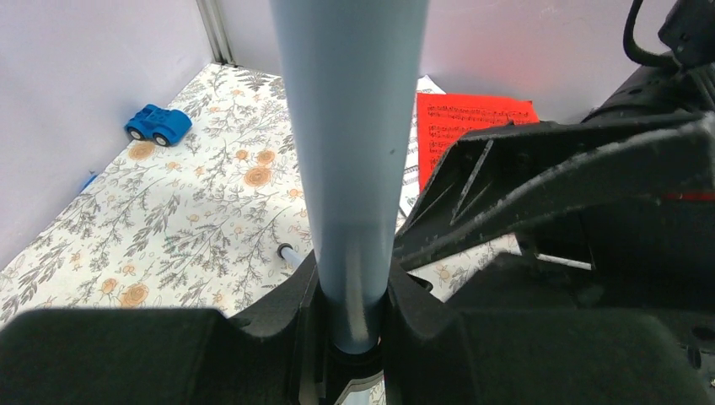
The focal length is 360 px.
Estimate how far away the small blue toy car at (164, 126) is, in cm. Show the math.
Actual size: about 9.1 cm
Endpoints: (132, 118), (187, 132)
Size in the image = sqrt((187 - 132)^2 + (132 - 118)^2) = 57 px
Distance = focal length * actual size / size in the image = 360 * 9.1 / 57 = 57.5 cm
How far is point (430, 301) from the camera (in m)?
0.088
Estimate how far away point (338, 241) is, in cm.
7.8
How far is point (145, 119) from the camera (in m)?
0.572
